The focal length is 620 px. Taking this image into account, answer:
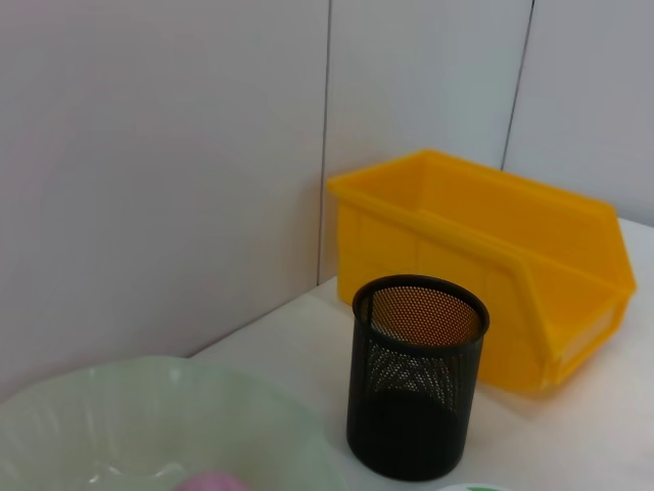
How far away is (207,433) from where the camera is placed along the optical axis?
38.8cm

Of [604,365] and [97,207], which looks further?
[604,365]

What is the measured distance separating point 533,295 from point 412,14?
0.304 metres

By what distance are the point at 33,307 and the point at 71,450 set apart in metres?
0.087

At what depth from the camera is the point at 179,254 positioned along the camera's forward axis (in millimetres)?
451

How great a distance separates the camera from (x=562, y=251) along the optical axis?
0.520m

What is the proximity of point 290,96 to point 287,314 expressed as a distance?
0.189 meters

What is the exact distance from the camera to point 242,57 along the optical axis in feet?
1.430

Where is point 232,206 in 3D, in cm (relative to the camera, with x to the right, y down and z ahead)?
(-6.7, -3.2, 47.7)

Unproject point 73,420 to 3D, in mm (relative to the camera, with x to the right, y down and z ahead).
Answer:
(-146, 102, 372)

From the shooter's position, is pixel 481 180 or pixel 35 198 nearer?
pixel 35 198

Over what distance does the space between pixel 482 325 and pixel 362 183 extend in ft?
0.676

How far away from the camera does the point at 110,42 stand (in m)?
0.357

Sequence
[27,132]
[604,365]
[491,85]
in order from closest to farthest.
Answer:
[27,132]
[604,365]
[491,85]

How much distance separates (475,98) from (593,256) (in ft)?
0.983

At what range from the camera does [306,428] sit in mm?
364

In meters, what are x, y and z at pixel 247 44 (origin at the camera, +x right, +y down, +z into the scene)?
(-0.050, -0.142, 0.435)

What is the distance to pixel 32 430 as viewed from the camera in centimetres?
35.6

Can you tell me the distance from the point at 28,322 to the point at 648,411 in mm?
428

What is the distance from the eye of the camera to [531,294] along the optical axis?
0.405m

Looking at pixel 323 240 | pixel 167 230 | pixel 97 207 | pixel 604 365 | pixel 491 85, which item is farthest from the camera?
pixel 491 85

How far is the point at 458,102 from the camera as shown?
70.5 centimetres

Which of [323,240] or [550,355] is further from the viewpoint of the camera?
[323,240]
